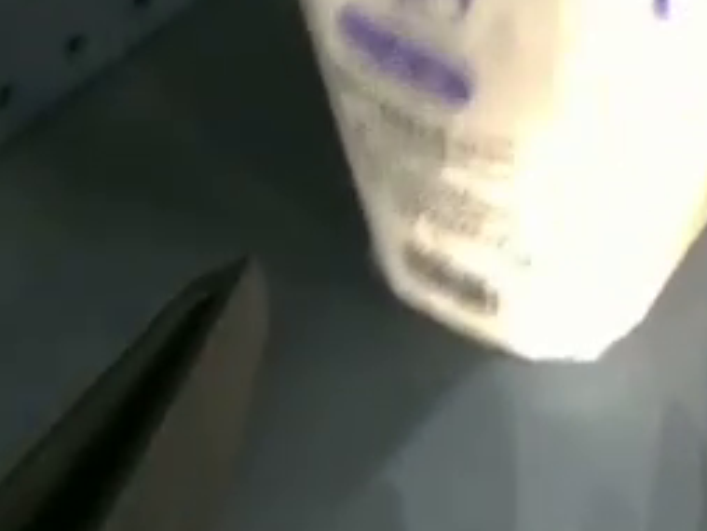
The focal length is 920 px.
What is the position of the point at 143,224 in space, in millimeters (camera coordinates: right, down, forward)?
(-58, -11, 288)

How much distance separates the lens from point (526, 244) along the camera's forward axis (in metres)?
0.189

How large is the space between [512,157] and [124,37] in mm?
186

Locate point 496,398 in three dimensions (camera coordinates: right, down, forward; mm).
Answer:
(36, 34, 233)

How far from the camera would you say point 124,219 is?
0.290 m

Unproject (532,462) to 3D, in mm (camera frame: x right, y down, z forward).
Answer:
(44, 49, 222)

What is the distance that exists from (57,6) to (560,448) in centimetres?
19.1

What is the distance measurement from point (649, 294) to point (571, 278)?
4.2cm

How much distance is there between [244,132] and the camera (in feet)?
0.969

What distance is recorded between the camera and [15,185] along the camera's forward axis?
0.988 ft

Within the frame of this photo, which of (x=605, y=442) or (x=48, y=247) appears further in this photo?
(x=48, y=247)

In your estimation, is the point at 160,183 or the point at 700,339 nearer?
the point at 700,339

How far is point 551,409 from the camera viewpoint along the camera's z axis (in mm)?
228

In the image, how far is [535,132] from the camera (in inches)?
6.12

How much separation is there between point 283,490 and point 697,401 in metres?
0.105

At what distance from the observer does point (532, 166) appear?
165 mm

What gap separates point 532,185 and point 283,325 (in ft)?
0.347

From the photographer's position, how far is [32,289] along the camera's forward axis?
0.284 metres

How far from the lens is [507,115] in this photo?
15.5 cm

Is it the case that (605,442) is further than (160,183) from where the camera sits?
No

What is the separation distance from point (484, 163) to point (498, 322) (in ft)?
0.217
